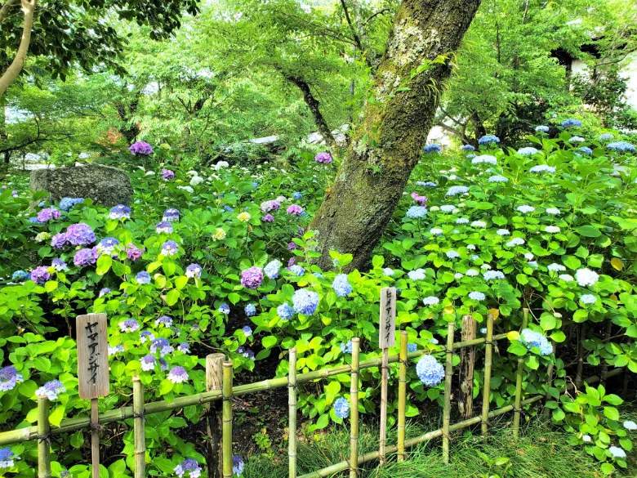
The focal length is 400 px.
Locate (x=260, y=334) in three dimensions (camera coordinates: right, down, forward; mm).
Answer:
(-337, 552, 2309)

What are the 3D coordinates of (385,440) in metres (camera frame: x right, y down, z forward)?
(0.30, 0.88, 1.76)

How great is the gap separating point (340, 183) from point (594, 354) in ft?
5.34

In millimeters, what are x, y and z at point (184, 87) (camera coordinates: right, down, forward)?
(-3170, -3585, 9430)

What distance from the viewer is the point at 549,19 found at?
10383 mm

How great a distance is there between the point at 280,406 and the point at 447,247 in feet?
3.99

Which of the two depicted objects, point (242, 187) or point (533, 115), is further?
point (533, 115)

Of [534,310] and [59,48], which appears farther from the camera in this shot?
[59,48]

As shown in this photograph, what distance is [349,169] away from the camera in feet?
7.86

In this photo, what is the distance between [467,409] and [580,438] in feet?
1.83

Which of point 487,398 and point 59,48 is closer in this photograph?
point 487,398

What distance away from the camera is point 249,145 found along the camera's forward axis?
35.0ft

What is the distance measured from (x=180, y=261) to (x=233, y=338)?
0.48 m

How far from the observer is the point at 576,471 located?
1846 millimetres

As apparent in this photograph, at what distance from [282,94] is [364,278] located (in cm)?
638

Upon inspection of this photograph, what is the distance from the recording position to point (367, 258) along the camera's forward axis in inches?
96.0

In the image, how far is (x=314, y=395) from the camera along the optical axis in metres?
1.98

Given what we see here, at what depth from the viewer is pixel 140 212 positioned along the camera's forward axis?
2611 mm

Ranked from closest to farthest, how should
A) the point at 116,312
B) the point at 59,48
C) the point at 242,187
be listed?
the point at 116,312 < the point at 242,187 < the point at 59,48

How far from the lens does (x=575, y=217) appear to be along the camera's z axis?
214 centimetres

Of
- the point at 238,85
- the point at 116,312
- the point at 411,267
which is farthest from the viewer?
the point at 238,85

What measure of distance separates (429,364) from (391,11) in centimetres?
464

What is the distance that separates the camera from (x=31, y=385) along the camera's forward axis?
119cm
